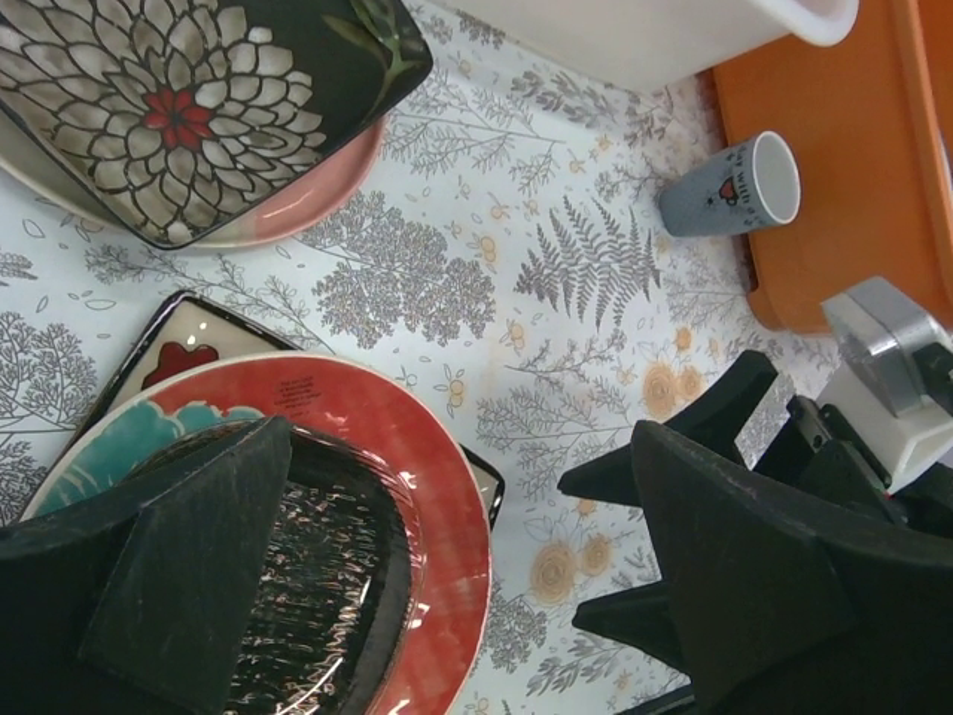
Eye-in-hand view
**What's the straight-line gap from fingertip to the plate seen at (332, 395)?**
roughly 5.7 in

